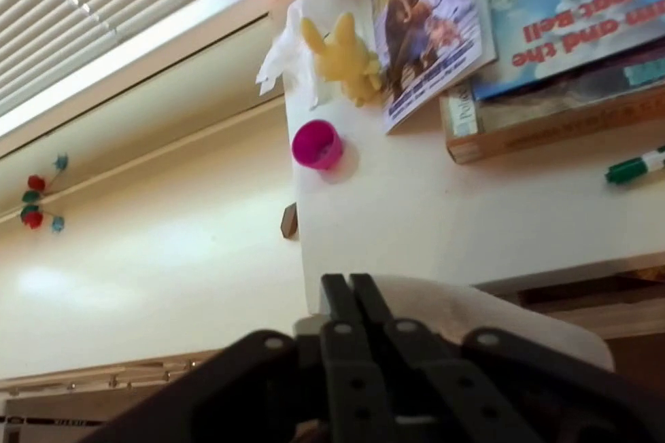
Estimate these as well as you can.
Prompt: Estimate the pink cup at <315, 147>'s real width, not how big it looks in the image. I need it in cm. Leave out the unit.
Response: 6

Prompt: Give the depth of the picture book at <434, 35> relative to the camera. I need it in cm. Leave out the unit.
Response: 50

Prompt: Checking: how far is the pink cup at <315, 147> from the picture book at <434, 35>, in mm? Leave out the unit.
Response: 178

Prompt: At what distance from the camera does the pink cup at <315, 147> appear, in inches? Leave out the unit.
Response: 24

